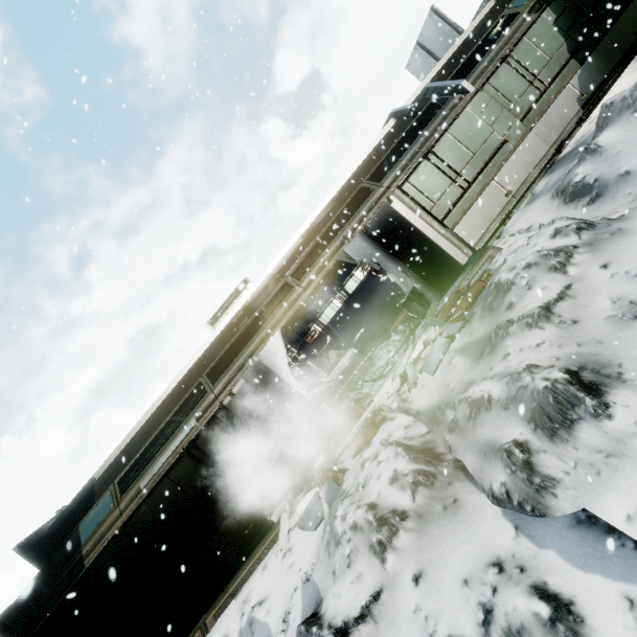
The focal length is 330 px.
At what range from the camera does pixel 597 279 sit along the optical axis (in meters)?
4.75

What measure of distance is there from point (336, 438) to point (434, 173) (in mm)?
7203

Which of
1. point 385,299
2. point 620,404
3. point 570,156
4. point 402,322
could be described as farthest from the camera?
point 385,299

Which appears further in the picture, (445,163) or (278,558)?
(445,163)

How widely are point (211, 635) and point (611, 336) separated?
29.5 feet

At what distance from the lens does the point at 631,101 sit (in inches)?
262

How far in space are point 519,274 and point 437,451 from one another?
10.6 feet

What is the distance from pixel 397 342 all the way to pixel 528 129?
6795 mm

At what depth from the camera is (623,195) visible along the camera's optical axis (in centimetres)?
599

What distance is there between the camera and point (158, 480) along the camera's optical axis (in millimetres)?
7906

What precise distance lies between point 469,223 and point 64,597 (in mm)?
13261

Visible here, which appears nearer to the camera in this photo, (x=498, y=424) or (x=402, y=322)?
(x=498, y=424)

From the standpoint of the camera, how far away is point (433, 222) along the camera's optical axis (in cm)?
891

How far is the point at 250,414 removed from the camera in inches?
330

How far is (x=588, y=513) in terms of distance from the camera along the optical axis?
3289mm

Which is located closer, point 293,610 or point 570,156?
point 293,610

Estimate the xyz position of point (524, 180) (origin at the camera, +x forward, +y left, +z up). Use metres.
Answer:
(9.02, -5.55, 3.71)

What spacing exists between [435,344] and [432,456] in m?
2.64

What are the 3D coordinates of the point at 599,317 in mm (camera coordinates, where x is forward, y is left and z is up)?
(4360, -3673, 12)

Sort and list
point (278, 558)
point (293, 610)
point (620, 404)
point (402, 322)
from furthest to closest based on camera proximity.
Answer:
point (402, 322) → point (278, 558) → point (293, 610) → point (620, 404)

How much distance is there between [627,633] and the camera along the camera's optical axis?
2.53 metres

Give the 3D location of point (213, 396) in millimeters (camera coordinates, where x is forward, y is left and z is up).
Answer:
(8581, 2679, -2016)

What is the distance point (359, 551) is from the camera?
172 inches
